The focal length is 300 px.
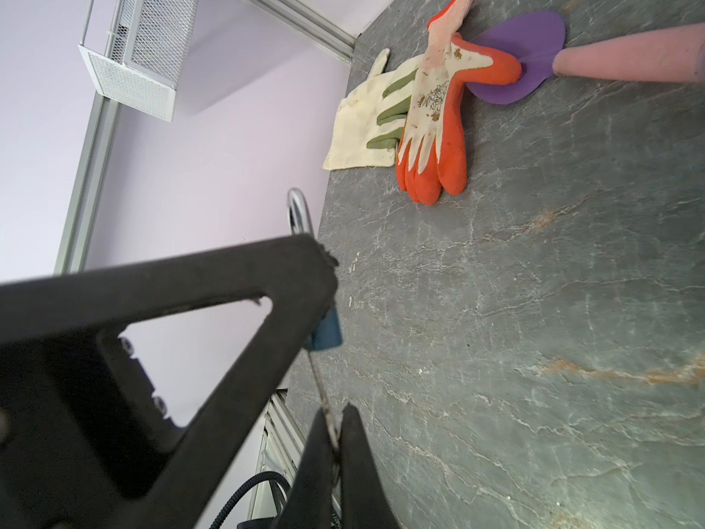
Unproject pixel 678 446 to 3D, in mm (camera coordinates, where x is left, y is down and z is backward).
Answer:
(-167, 88, -167)

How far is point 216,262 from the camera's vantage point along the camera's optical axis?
0.06m

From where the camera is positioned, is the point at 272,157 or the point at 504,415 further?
the point at 272,157

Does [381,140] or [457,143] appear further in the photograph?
[381,140]

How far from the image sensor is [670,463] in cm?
16.8

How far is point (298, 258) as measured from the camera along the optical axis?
6.8cm

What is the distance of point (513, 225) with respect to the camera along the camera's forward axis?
25.8 cm

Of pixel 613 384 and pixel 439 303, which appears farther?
pixel 439 303

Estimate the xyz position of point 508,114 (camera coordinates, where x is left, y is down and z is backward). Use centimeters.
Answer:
(-14.2, -12.9, -27.8)

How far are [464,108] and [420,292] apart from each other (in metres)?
0.19

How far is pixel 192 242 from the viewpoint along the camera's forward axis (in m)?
0.52

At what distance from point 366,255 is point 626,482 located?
1.030 feet

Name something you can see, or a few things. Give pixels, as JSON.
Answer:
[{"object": "key", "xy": [320, 386]}]

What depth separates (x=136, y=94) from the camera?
0.40 meters

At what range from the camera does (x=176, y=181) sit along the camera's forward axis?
504mm

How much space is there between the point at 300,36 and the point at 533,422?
702 mm

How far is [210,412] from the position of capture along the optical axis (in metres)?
0.06

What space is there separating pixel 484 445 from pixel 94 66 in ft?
1.89
